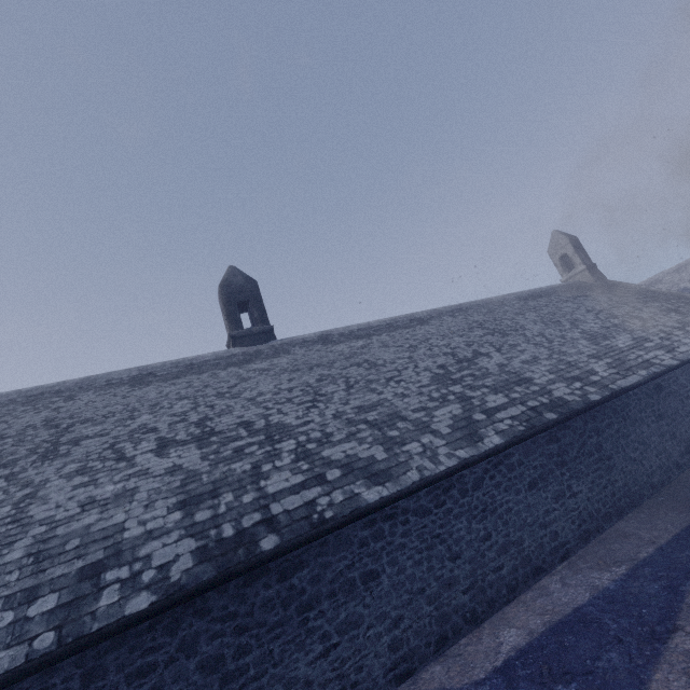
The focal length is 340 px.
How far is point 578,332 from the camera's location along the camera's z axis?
15.0m

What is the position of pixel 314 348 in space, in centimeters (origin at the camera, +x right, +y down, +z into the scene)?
(-129, 16, 1448)

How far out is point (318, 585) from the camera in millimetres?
6176

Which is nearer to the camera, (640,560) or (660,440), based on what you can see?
(640,560)

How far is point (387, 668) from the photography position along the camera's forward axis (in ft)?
19.9

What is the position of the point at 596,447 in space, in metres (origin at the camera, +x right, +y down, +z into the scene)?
(7.07, 2.89, 9.70)

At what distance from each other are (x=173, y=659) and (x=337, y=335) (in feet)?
38.3

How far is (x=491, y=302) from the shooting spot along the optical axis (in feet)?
64.3

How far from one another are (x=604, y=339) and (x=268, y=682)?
15.9m

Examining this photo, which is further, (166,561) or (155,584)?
(166,561)

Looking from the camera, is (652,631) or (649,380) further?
(649,380)

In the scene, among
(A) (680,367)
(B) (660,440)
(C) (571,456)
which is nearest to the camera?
(C) (571,456)

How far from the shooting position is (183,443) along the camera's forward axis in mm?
8648

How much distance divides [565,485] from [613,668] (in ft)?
14.6

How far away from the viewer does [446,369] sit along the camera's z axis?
12195 millimetres

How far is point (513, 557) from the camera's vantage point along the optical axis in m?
7.64

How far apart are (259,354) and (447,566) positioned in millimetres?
9671

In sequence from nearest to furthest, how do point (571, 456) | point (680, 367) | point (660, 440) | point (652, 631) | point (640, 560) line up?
1. point (652, 631)
2. point (640, 560)
3. point (571, 456)
4. point (660, 440)
5. point (680, 367)

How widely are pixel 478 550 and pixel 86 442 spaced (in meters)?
9.69

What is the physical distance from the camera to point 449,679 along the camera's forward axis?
5.78 meters

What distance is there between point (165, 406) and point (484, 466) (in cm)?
899

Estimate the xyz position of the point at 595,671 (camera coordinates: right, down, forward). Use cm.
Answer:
(362, 470, 498)

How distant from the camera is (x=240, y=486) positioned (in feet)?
23.9
